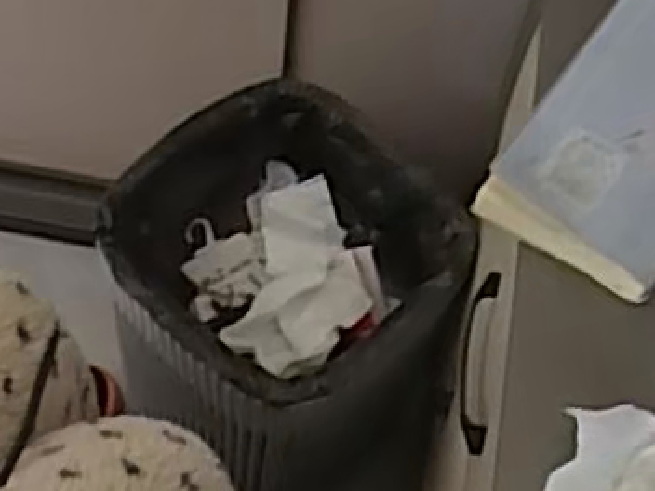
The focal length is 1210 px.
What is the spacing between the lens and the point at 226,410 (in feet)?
2.690

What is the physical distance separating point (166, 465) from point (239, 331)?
0.363 meters

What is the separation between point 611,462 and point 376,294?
0.422 m

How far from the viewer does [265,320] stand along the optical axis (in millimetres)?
893

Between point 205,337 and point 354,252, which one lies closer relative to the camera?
point 205,337

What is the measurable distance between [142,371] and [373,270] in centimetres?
20.4

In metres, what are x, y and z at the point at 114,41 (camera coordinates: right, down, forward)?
(-0.205, -0.196, 1.167)

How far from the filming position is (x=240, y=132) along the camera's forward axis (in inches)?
36.07

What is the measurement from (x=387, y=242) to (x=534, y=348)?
0.378 m

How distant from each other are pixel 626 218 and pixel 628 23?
10.5 centimetres

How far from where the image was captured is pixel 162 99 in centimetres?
122.7

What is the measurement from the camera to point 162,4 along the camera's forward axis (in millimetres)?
1129

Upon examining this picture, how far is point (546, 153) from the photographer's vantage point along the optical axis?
1.958ft

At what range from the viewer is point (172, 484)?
0.525 metres

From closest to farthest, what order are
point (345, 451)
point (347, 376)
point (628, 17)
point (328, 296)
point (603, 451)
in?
1. point (603, 451)
2. point (628, 17)
3. point (347, 376)
4. point (328, 296)
5. point (345, 451)

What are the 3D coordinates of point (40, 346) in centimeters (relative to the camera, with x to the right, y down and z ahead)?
(-14.1, 5.0, 58.5)

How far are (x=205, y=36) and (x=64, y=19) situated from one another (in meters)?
0.133

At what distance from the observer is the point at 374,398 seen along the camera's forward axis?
983 millimetres

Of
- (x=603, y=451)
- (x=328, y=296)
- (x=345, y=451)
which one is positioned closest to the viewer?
(x=603, y=451)

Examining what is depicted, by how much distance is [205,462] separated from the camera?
0.552 m

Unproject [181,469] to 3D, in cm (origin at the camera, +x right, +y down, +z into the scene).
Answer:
(-6.5, 10.0, 53.4)

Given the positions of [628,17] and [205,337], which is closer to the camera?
[628,17]

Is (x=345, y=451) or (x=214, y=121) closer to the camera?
(x=214, y=121)
